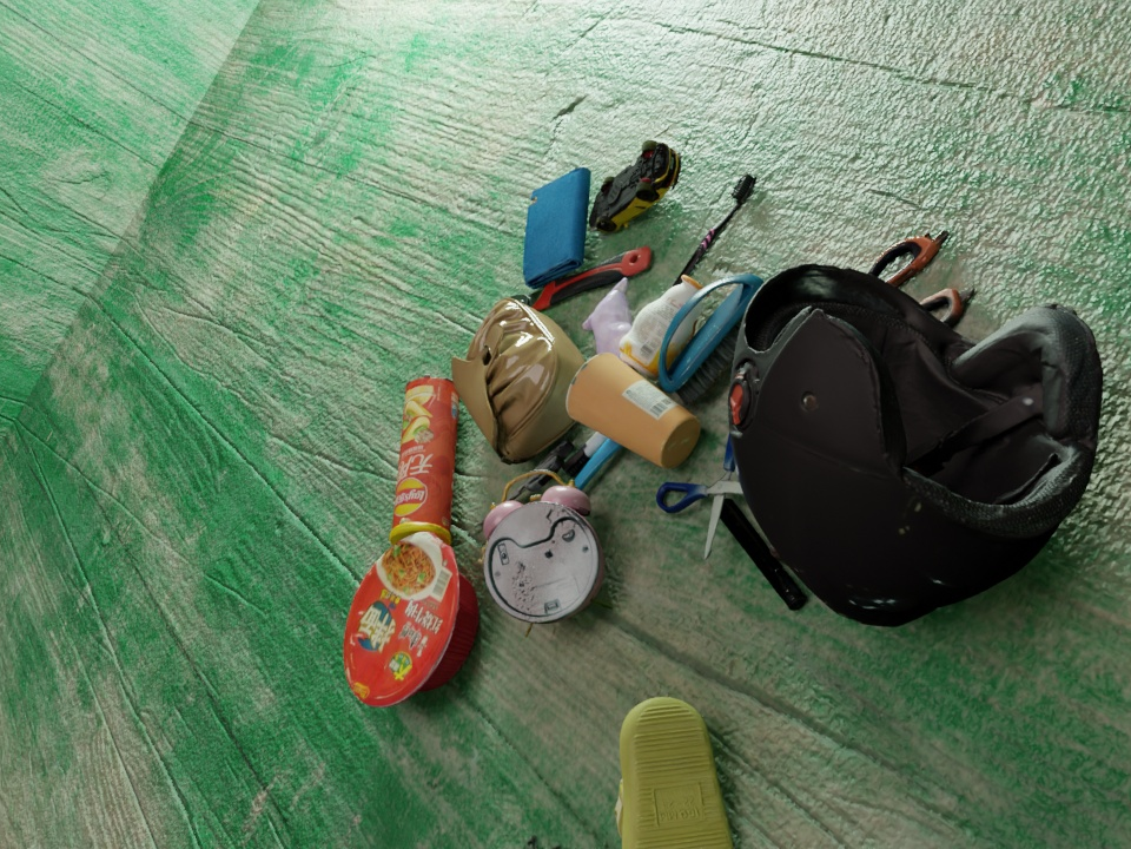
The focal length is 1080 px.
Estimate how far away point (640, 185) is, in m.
1.24
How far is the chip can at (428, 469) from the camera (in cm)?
130.1
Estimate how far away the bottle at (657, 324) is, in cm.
111.2
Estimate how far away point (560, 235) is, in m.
1.31
